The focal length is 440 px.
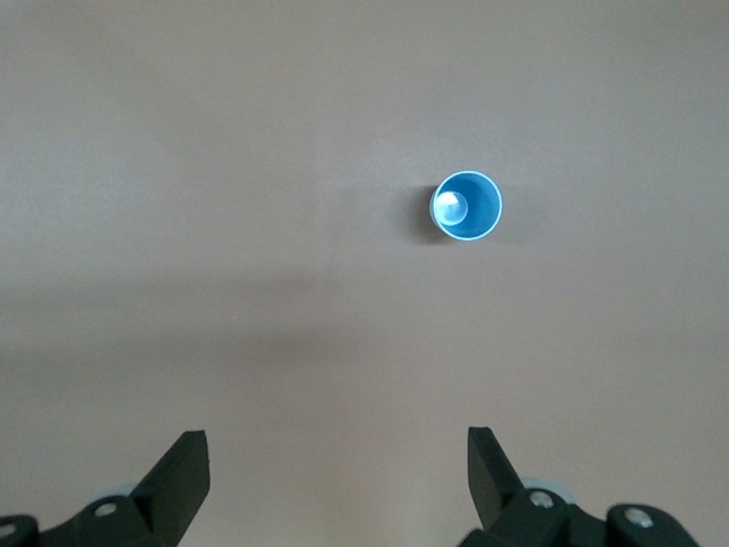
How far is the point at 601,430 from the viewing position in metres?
0.65

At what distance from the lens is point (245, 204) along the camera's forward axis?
0.61 metres

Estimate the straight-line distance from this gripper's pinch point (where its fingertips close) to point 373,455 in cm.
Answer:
53.1

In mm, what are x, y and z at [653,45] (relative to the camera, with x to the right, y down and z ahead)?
(377, -304, 575)

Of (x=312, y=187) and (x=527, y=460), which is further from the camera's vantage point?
(x=527, y=460)

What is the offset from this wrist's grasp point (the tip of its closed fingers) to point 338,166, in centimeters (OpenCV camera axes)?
(-2.8, -20.7, 43.6)

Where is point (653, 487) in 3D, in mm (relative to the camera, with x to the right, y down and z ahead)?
(429, 318, 656)

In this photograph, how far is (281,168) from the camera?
600 mm

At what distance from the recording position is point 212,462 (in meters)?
0.65

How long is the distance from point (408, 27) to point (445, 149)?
165 mm

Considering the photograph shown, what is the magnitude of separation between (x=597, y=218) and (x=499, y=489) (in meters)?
0.58

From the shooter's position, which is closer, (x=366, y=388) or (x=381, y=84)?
(x=381, y=84)

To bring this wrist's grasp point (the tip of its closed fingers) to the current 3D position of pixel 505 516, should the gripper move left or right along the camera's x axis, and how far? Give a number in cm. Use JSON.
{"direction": "right", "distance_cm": 4.2}

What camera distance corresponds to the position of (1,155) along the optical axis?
0.60 meters

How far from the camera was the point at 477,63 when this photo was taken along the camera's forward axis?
0.58 m

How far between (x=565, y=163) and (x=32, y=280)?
76.4 cm

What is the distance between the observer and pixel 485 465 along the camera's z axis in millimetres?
124

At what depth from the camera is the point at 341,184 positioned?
603mm

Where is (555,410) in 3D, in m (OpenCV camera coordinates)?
(0.275, 0.198, 0.641)

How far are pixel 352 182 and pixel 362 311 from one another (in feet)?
0.59

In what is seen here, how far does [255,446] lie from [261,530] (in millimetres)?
138

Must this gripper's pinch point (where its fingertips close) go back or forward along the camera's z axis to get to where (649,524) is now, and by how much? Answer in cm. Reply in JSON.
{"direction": "back", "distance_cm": 7.2}

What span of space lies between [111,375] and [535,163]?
0.67 metres

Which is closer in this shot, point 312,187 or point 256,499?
point 312,187

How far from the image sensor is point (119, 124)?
0.59m
